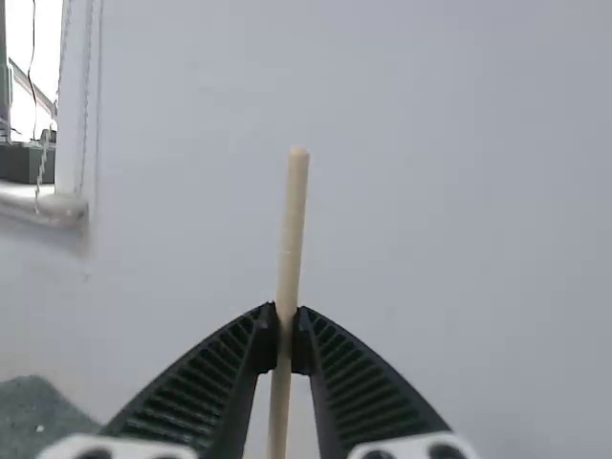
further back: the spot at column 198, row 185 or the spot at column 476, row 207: the spot at column 198, row 185
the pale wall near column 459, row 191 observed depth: 35.0 cm
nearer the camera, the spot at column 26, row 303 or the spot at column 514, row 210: the spot at column 514, row 210
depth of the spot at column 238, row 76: 44.4 cm
